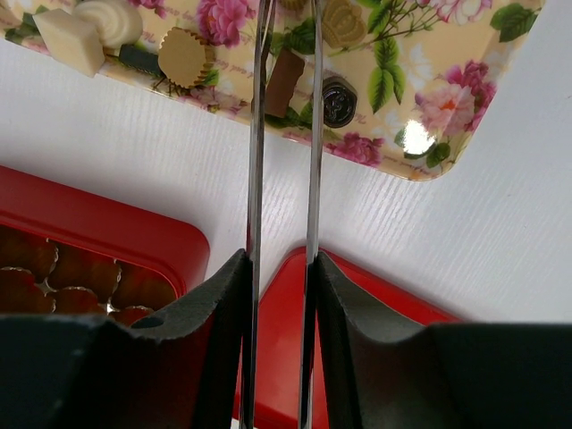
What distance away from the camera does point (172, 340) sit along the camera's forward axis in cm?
4.7

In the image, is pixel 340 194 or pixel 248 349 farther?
pixel 340 194

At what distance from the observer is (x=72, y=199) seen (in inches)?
9.25

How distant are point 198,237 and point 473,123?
0.188 m

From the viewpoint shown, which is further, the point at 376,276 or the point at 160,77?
the point at 376,276

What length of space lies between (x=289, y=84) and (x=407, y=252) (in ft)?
0.462

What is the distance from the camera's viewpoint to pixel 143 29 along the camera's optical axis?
0.665ft

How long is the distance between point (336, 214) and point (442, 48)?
11.7cm

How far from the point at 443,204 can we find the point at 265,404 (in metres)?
0.235

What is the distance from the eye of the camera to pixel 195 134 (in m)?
0.228

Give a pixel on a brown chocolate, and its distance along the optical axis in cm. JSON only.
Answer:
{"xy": [284, 82], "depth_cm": 19.3}

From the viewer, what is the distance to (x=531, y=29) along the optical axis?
18.9 centimetres

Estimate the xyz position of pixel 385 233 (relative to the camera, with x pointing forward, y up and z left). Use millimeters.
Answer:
(243, -14, -68)

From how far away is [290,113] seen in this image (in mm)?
214

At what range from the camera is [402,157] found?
0.219m

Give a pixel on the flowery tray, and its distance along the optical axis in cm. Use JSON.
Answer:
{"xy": [430, 108], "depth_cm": 20.7}

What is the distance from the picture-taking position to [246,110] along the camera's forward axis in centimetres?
21.1

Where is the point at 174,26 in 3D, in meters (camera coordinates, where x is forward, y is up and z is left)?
(0.200, 0.108, 0.065)

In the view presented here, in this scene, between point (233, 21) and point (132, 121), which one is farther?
point (132, 121)
